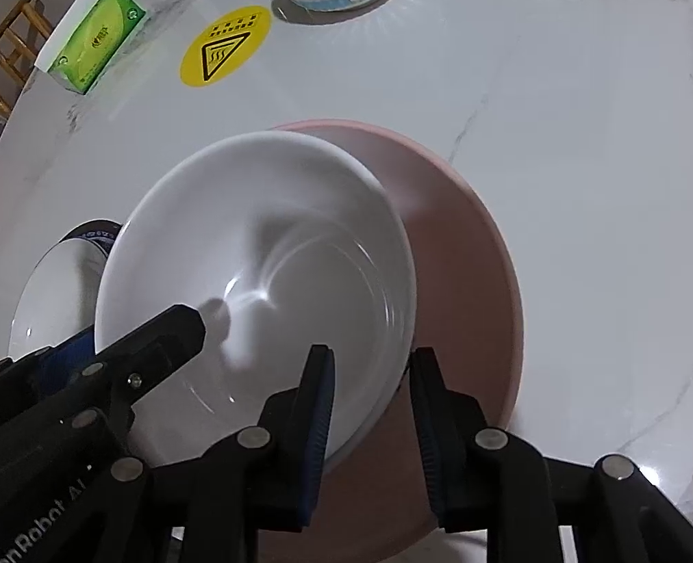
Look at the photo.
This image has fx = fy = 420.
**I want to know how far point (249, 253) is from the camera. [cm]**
17.3

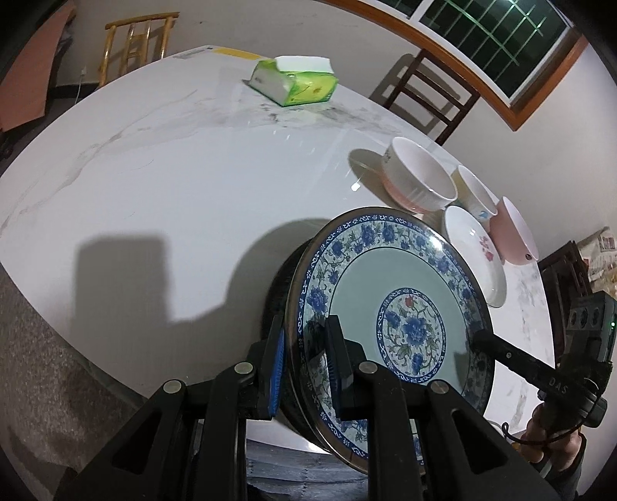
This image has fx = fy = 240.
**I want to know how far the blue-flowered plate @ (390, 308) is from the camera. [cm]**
15.8

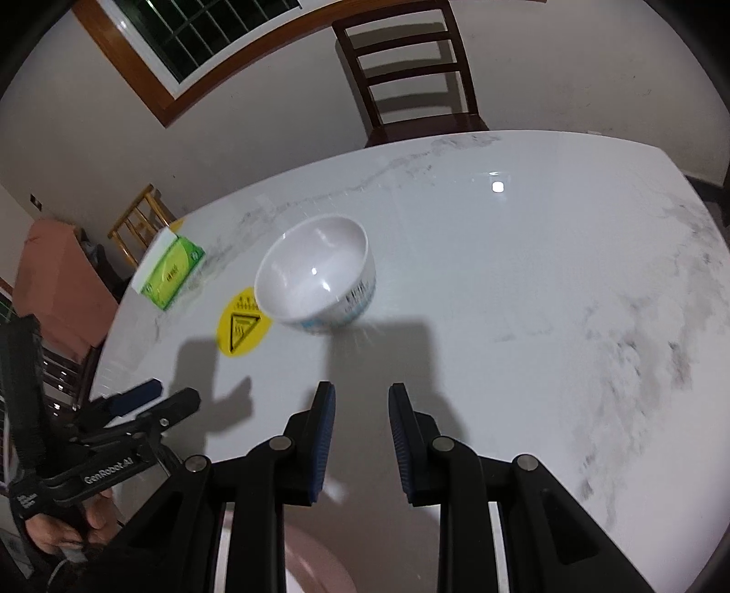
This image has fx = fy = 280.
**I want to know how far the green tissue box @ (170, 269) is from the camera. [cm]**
39.9

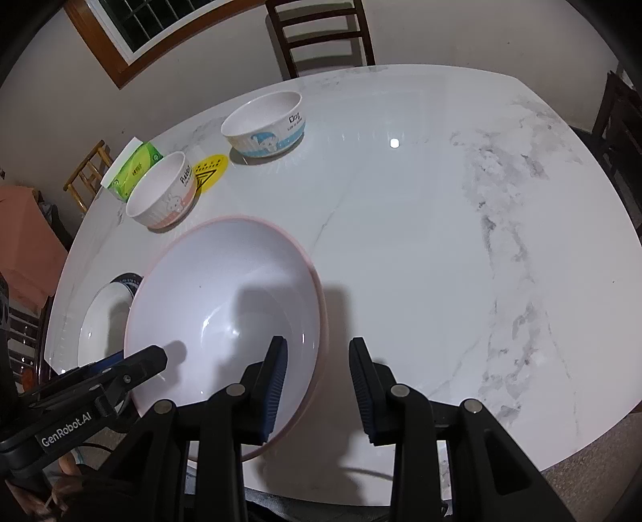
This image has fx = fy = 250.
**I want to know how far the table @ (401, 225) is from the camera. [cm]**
21.2

